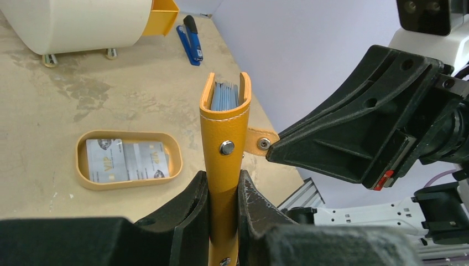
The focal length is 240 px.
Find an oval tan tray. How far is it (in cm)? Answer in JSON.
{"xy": [129, 137], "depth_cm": 47.6}
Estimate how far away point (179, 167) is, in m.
0.498
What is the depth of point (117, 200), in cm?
42.9
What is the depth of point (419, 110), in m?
0.172
